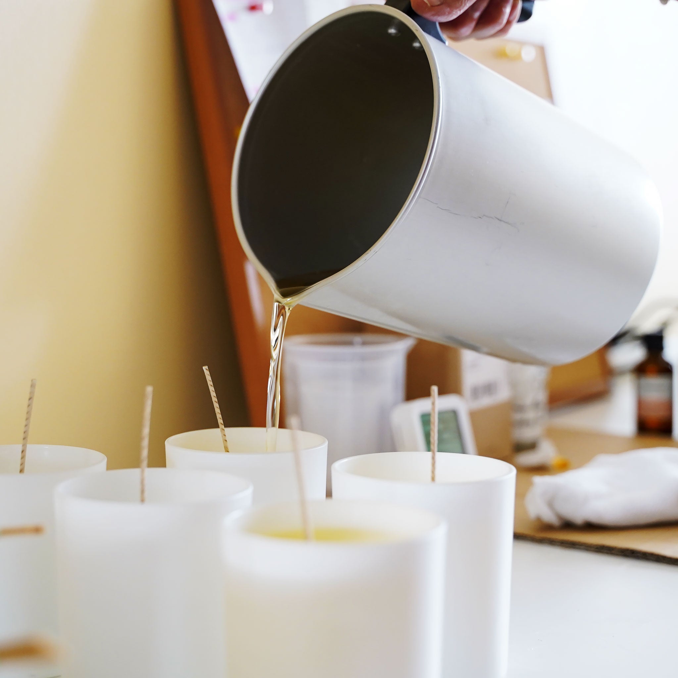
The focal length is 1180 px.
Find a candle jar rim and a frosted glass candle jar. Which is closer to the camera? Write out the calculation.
Candle jar rim: pixel (335, 519), depth: about 47.5 cm
Frosted glass candle jar: pixel (254, 460), depth: about 52.8 cm
Depths: 47.5 < 52.8
Answer: candle jar rim
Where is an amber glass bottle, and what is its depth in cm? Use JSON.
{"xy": [654, 389], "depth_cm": 103.4}
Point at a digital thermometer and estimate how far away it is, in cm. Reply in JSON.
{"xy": [420, 426], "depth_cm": 78.5}
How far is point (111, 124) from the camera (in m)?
0.711
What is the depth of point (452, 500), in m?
0.492
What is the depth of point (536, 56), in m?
1.038
